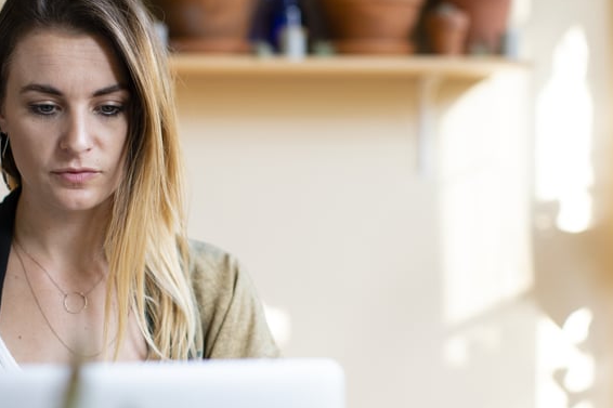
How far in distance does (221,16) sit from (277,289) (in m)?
0.70

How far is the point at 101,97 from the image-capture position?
4.48 ft

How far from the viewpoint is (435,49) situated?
2.49 m

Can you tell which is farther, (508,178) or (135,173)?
(508,178)

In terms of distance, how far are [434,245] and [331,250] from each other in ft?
0.88

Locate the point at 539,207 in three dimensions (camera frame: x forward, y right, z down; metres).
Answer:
(2.65, 0.61, 0.01)

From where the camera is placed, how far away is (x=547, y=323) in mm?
2671

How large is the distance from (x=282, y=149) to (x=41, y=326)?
47.4 inches

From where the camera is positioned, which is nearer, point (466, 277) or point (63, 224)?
point (63, 224)

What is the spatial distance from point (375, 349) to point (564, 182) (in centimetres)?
66

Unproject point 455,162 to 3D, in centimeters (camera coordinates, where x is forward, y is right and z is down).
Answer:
(261, 38, -11)

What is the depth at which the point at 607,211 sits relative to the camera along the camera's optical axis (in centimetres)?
267

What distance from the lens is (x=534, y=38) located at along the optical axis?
264cm

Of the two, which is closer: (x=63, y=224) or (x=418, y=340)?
(x=63, y=224)

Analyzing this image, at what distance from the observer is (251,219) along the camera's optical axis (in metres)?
2.54

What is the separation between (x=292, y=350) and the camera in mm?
2573

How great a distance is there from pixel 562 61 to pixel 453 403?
93 cm

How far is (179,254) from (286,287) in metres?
1.05

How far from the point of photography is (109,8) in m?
1.38

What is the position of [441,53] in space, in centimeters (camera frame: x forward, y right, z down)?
(248, 33, -37)

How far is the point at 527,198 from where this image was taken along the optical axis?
2646mm
